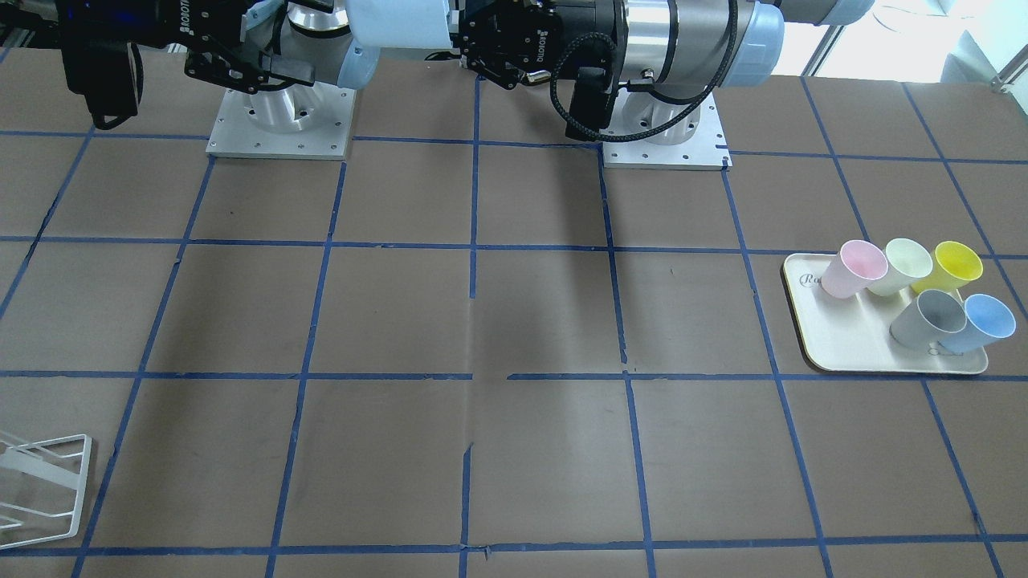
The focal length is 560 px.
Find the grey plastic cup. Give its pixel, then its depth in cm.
(934, 316), 88.7 cm
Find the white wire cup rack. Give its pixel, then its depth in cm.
(41, 485), 73.3 cm
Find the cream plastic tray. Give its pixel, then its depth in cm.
(854, 333), 91.4 cm
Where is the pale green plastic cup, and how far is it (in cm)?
(907, 259), 93.1 cm
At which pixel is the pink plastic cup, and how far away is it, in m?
(857, 262), 0.936 m
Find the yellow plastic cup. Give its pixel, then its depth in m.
(952, 265), 0.930 m
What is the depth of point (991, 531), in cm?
77.2
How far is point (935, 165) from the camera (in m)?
1.11
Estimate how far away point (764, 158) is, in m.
1.10
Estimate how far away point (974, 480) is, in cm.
80.7
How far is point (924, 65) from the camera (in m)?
2.76
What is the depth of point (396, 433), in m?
0.80
